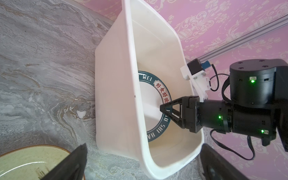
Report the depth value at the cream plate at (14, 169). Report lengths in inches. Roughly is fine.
That's 8 inches.
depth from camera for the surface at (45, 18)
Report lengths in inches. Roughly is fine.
Somewhere near 12 inches.
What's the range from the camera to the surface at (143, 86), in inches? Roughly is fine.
Approximately 13 inches.
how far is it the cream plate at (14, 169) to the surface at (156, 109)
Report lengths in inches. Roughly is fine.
Straight line: 12 inches.
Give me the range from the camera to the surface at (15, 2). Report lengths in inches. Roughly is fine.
Approximately 10 inches.
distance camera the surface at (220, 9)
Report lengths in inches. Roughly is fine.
The surface at (220, 9) sits about 19 inches away.
